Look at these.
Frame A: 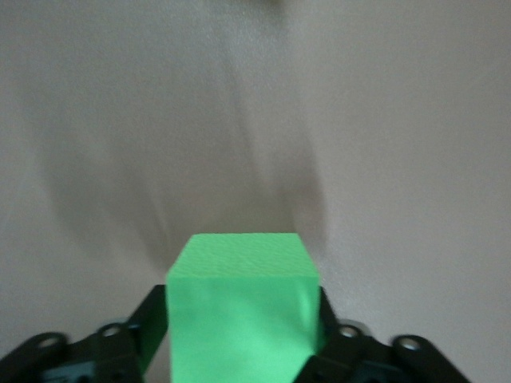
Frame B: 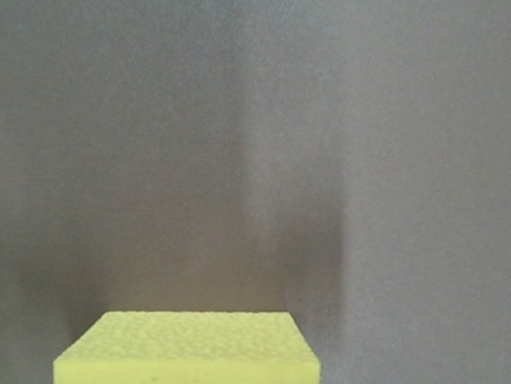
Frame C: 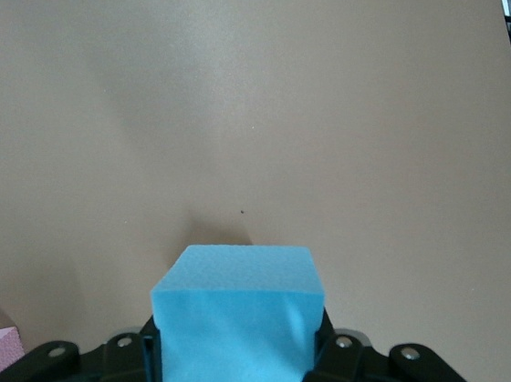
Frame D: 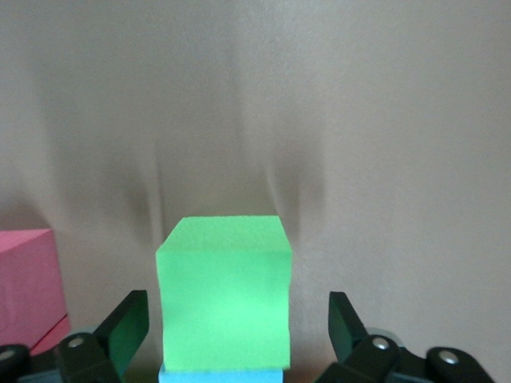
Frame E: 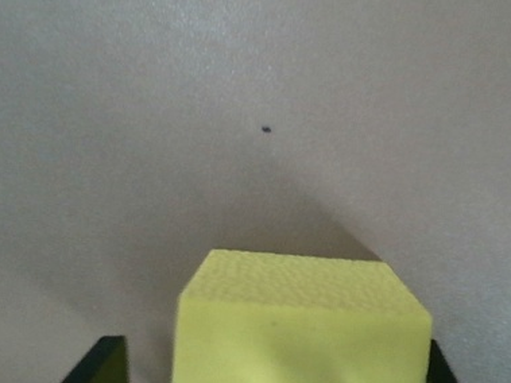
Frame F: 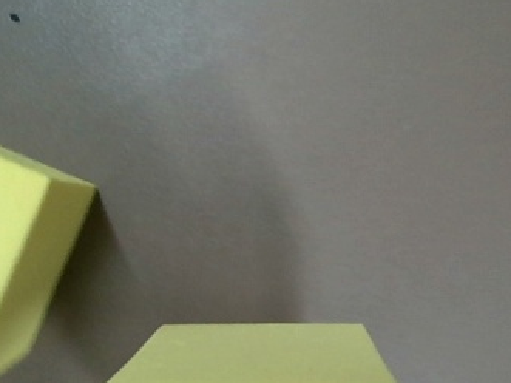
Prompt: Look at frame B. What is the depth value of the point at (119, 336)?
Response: approximately 13.7 centimeters

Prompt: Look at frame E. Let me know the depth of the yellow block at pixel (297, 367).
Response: approximately 12.5 centimeters

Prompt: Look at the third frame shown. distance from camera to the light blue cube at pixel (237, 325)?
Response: approximately 11.6 centimeters

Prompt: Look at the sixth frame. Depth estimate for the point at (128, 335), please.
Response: approximately 21.2 centimeters

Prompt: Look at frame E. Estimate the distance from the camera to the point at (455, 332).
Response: approximately 18.2 centimeters

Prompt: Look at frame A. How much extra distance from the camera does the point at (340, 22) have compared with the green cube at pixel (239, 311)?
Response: approximately 4.8 centimeters

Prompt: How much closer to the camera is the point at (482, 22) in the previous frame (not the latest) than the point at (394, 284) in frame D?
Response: 3.3 centimeters

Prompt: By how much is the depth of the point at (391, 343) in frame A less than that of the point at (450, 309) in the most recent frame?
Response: 11.6 centimeters

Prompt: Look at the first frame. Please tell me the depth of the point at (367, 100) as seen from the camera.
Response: approximately 16.9 centimeters

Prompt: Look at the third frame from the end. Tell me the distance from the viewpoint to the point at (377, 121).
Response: approximately 18.6 centimeters

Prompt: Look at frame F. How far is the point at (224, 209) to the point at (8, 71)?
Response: approximately 8.6 centimeters

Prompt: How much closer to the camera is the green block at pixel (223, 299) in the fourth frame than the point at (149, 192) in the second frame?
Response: 4.4 centimeters

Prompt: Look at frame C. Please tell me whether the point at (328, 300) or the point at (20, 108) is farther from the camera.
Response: the point at (328, 300)

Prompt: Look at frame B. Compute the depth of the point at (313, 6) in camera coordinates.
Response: approximately 17.5 centimeters

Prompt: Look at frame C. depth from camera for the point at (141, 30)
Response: approximately 33.0 centimeters

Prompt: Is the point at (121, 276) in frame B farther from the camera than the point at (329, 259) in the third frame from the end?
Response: no

